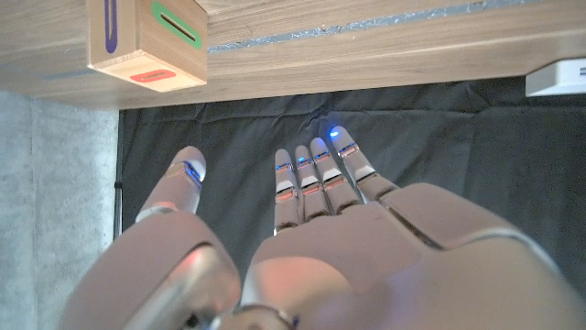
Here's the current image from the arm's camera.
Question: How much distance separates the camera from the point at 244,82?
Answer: 19.8 in.

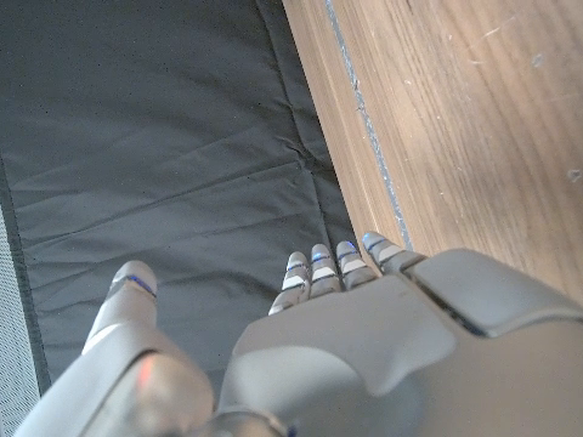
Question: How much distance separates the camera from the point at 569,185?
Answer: 4.6 in.

